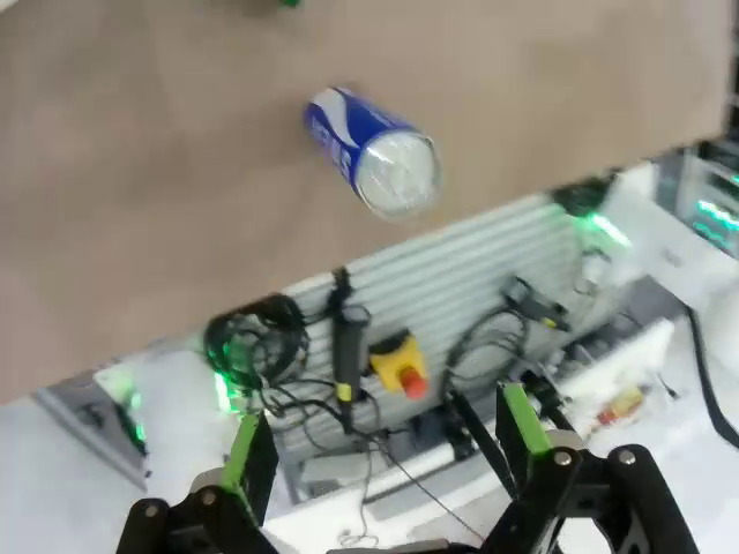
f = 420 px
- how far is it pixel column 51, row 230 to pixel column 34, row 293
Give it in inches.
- 2.6 inches
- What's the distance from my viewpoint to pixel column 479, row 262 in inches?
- 24.5 inches
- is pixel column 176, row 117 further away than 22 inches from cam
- No
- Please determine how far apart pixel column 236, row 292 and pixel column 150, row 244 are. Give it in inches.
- 3.7 inches
